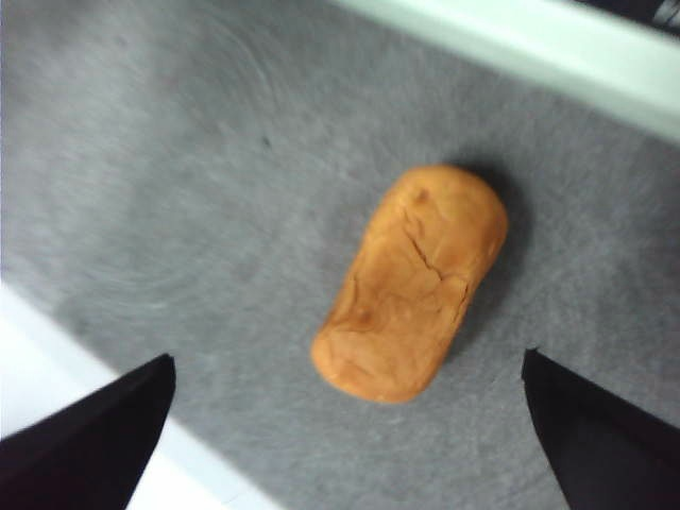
Length of the orange-brown potato, in metres? Roughly is fine.
=> About 0.09 m
Can the hand, opened 0.081 m, get around the orange-brown potato? True or false?
=> True
